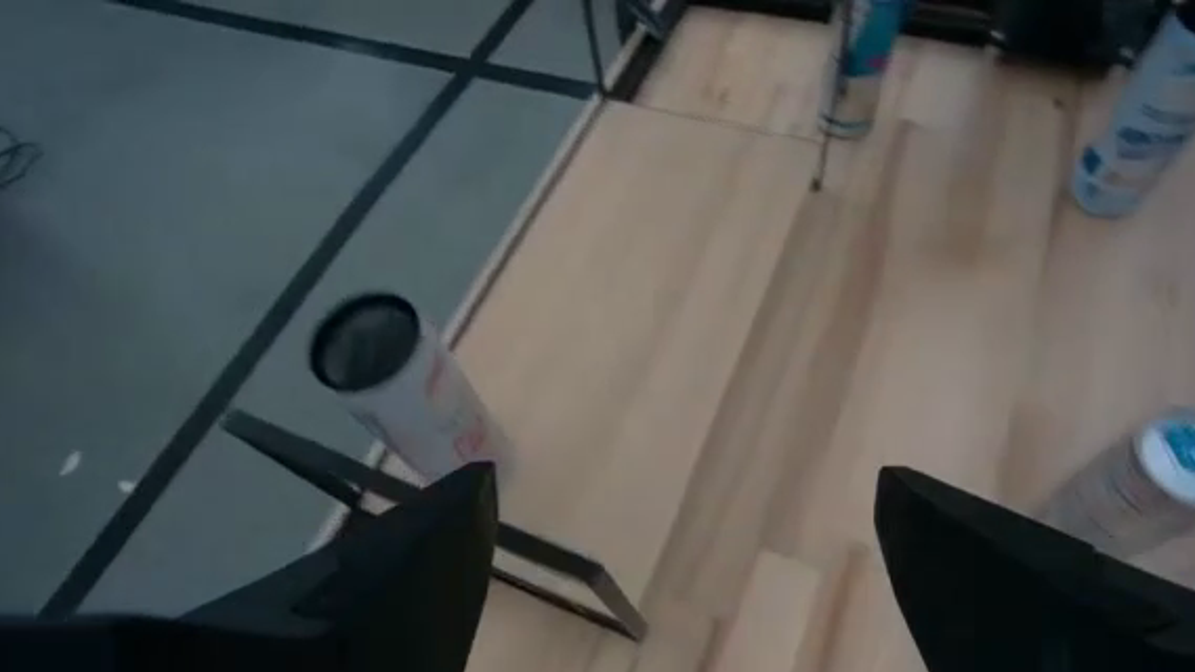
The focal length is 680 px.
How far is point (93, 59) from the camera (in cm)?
239.9
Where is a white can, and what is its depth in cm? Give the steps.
Pixel: (383, 364)
Edge pixels: (375, 433), (453, 356)
Span in the image = sqrt((453 - 375)^2 + (433 - 356)^2) = 110 px
Real span: about 5.5 cm
Distance = focal length * real span / span in the image = 680 * 5.5 / 110 = 34.0 cm
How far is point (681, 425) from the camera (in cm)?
44.9
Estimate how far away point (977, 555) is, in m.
0.082
